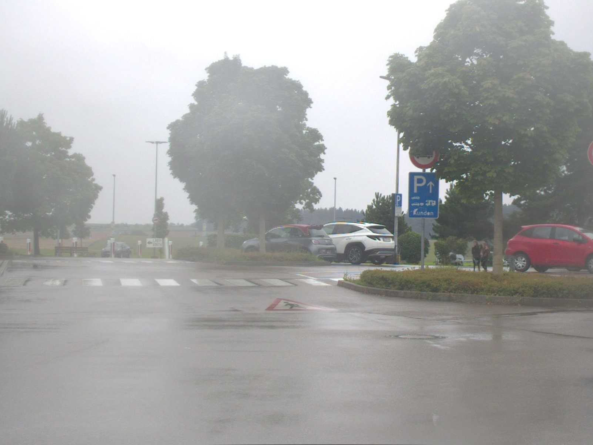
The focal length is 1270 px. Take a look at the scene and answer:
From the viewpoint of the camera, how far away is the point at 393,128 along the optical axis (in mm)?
24639

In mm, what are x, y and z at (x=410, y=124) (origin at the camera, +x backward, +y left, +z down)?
(-24253, -2189, -1868)

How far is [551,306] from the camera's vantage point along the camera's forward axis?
2202cm

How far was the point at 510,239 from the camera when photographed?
24223 millimetres

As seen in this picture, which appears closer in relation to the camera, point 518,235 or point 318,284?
point 518,235

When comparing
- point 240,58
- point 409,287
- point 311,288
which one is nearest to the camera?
point 409,287

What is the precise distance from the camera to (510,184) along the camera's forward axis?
23735 millimetres

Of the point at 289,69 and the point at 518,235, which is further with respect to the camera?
the point at 289,69

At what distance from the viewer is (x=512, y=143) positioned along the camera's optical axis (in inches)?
934

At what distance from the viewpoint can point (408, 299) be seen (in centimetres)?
2329

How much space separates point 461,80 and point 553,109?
1748 mm

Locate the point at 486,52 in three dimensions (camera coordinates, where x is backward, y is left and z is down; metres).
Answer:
(-24.21, -3.63, -3.23)

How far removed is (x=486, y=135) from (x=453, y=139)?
1.35 m

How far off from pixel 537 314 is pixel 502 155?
10.2ft

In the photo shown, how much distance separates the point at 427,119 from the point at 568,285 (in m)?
4.15

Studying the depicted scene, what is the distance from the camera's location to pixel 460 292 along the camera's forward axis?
2307 centimetres

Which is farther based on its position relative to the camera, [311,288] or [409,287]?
[311,288]

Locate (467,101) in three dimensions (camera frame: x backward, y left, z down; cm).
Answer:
(-2286, -309, -217)

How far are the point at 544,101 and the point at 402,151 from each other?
3.11 meters

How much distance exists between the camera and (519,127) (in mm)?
22765

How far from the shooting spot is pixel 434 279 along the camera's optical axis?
2333 centimetres

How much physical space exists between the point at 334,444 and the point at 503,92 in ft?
50.1

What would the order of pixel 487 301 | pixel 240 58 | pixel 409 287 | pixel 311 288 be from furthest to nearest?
pixel 240 58 > pixel 311 288 > pixel 409 287 > pixel 487 301
